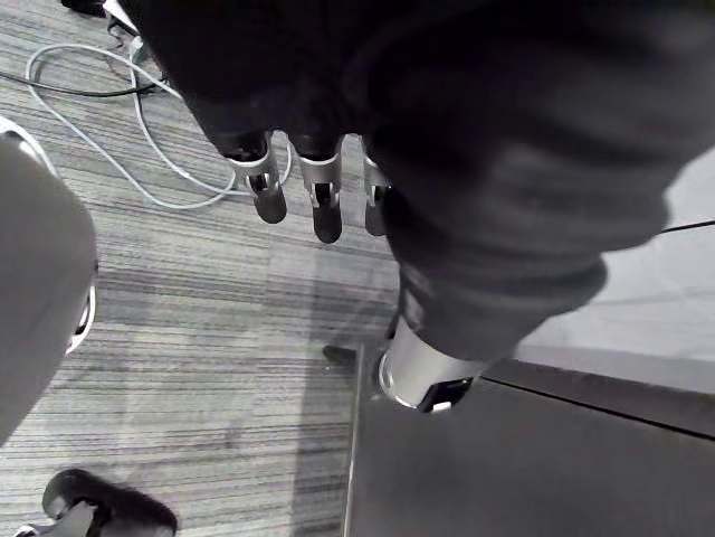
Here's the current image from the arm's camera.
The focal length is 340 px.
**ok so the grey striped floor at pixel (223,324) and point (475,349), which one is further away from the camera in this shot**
The grey striped floor at pixel (223,324).

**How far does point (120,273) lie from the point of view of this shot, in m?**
0.514 m.

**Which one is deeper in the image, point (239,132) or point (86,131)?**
Point (86,131).

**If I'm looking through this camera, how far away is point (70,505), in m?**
0.453 m.

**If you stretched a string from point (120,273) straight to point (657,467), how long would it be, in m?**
0.624 m.

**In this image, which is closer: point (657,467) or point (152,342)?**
Point (657,467).

